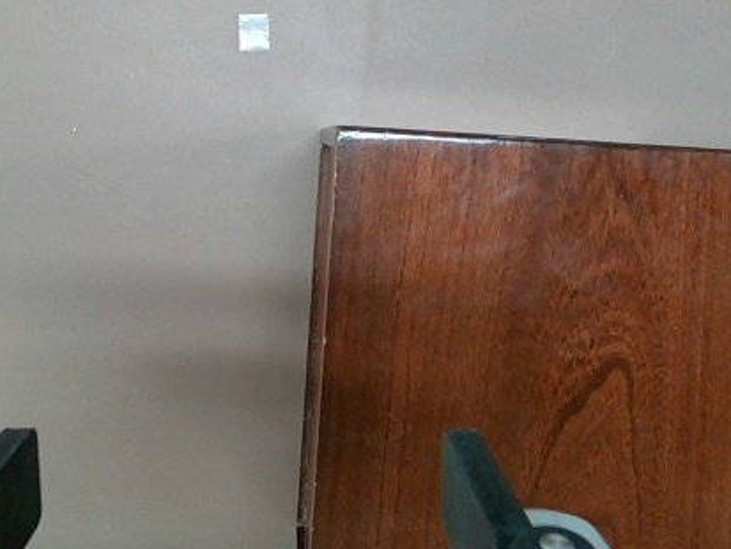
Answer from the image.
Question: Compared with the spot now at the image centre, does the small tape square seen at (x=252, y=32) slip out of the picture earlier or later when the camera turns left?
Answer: Later.

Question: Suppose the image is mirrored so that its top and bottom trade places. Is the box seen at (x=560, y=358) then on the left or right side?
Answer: Right.

